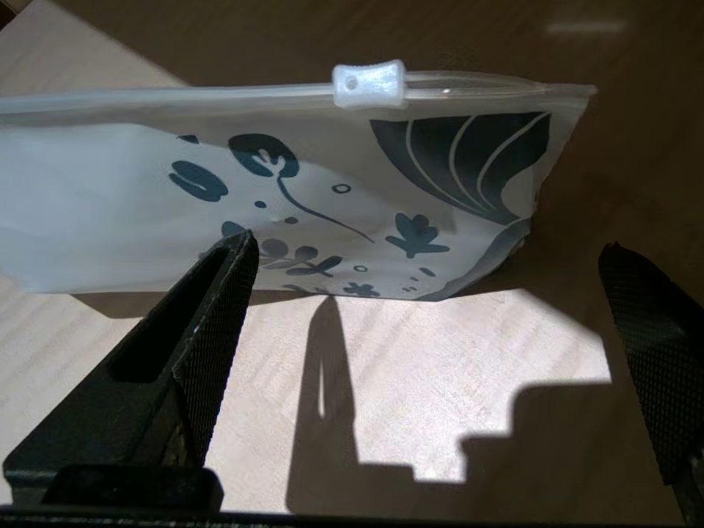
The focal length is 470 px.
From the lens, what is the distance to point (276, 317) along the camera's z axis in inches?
7.15

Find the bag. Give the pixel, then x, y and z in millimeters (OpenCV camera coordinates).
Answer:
[103, 191], at (-63, -18, 125)

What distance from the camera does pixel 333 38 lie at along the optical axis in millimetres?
229

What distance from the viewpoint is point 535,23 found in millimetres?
197

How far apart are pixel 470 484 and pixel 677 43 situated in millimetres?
179

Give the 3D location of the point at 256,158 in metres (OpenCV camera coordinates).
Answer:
(-0.021, -0.023, 0.107)

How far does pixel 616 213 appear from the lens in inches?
6.14

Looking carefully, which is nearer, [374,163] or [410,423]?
[374,163]

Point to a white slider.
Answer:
(368, 84)

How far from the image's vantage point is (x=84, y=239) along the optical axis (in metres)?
0.14

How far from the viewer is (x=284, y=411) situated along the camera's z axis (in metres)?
0.17

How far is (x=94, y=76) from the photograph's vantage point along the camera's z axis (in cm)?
27.0

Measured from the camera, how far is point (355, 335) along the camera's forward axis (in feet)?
0.56

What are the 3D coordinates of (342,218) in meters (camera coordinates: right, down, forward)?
(-0.002, -0.012, 0.123)

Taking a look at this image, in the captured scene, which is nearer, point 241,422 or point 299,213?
point 299,213

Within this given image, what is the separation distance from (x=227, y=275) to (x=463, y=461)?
0.09 meters

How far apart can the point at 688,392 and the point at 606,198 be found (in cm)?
9.8

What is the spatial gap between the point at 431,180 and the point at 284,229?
0.144ft

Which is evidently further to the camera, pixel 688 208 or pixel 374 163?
pixel 688 208
